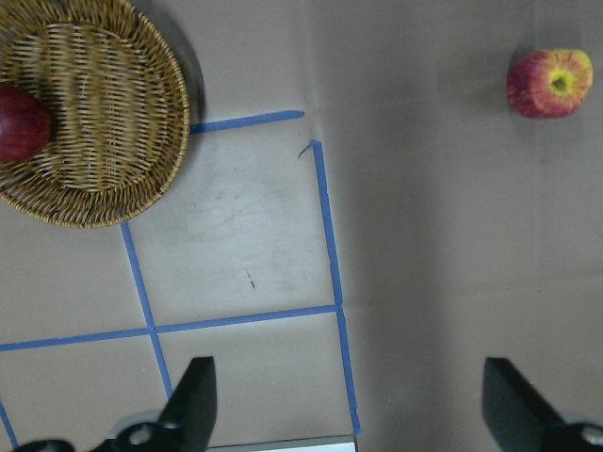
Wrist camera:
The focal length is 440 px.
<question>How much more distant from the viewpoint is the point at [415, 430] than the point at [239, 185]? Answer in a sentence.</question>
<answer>Seen from the camera, the point at [415, 430] lies further off than the point at [239, 185] by about 7.6 cm.</answer>
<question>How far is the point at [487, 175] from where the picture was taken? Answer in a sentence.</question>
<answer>The range from the camera to the point at [487, 175] is 49.1 cm.</answer>
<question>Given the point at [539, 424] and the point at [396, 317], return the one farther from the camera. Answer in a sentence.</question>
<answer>Of the point at [539, 424] and the point at [396, 317], the one with the larger depth is the point at [396, 317].</answer>
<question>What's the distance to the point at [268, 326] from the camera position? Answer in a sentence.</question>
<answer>The point at [268, 326] is at a depth of 54.3 cm.</answer>
